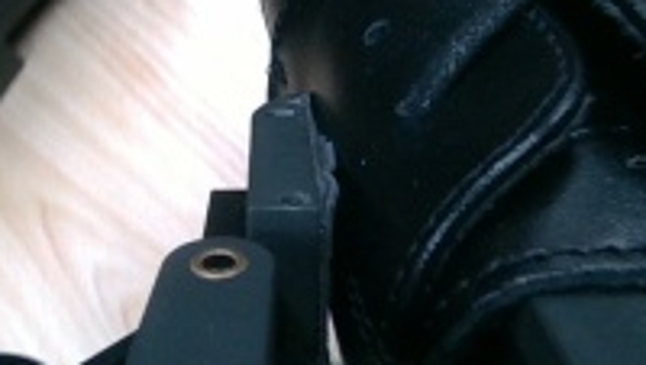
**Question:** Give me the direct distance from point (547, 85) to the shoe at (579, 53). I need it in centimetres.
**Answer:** 0.7 cm

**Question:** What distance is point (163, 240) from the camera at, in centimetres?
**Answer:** 20.9 cm

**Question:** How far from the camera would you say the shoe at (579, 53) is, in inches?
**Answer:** 3.3 in

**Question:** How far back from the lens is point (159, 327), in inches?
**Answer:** 2.6 in

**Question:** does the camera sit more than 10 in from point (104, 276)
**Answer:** no

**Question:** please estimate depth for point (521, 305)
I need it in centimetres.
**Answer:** 7.0 cm

